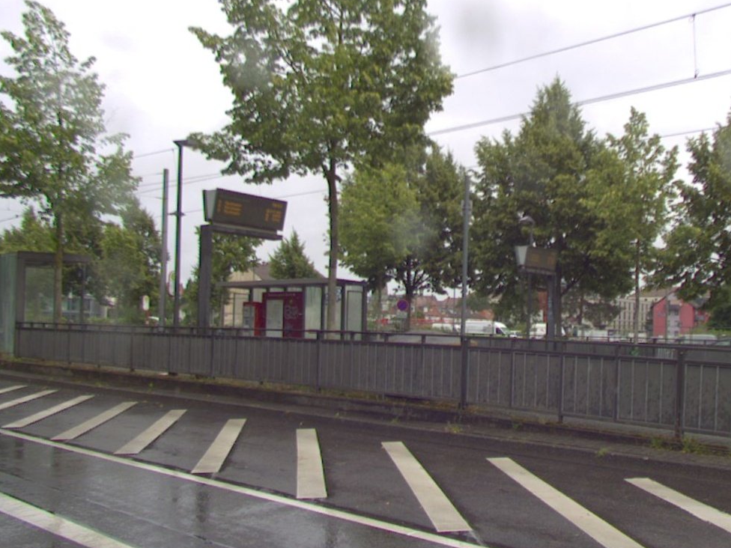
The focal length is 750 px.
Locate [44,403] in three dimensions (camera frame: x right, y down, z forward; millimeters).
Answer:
(-5581, 2223, 13549)

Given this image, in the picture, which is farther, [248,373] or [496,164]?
[496,164]

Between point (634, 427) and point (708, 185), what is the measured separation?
80.3 ft

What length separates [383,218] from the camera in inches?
1033

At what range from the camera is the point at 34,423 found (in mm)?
11273

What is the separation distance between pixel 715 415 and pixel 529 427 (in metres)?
2.13

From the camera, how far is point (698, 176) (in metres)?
29.0

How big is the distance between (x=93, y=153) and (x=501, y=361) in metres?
13.7

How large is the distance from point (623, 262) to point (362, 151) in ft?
75.6

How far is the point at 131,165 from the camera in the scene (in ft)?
67.4

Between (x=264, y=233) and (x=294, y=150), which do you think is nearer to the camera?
(x=294, y=150)

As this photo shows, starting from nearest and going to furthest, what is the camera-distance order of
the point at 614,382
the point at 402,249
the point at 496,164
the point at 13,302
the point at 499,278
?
the point at 614,382, the point at 13,302, the point at 402,249, the point at 496,164, the point at 499,278

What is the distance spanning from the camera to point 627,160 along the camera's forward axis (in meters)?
20.6

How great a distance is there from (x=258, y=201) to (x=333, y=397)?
16.7 ft

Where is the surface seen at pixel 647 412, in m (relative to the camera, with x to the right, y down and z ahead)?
(3.02, 1.44, 7.71)

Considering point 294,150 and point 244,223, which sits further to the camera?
point 244,223

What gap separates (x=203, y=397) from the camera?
13178 mm

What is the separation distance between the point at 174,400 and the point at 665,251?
1085 inches

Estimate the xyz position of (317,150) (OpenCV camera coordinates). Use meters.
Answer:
(-0.67, -1.73, 11.05)

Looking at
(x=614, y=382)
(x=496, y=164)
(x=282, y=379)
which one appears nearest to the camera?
(x=614, y=382)

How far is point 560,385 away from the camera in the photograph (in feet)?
27.7

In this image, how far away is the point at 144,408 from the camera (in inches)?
507

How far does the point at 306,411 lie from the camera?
11058mm
